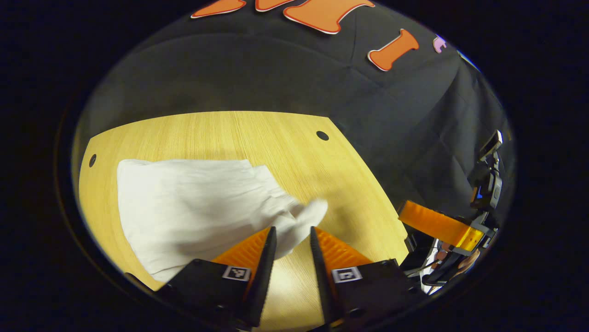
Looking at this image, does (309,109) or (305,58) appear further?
(309,109)

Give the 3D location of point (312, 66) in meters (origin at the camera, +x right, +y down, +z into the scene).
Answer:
(0.054, -0.334, 0.329)

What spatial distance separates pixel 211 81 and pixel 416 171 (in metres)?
1.364

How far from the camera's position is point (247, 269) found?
6.5 cm

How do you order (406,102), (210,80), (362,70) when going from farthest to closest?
(406,102)
(362,70)
(210,80)

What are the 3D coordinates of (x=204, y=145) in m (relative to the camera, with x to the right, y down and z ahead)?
(-0.225, -0.064, 0.317)

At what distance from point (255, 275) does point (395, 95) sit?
751 mm

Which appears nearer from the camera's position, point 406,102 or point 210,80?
point 210,80

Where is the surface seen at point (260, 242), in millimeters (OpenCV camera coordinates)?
(-29, 72, 109)

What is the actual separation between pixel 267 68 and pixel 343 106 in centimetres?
33.7

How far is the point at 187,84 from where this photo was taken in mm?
266

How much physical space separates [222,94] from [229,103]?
1.57 inches

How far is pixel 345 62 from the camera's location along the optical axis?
32.9 centimetres

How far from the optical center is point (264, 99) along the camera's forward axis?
0.406 m

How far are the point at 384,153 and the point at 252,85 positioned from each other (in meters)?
0.777

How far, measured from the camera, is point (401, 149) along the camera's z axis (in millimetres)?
718

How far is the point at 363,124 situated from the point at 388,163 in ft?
1.410

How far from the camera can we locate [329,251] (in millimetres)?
95

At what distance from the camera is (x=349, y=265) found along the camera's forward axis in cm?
7.3

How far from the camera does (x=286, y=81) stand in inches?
14.28

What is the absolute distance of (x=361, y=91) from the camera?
0.456 m

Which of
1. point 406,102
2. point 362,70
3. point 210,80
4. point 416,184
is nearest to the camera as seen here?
point 210,80

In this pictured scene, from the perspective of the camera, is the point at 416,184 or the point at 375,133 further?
the point at 416,184
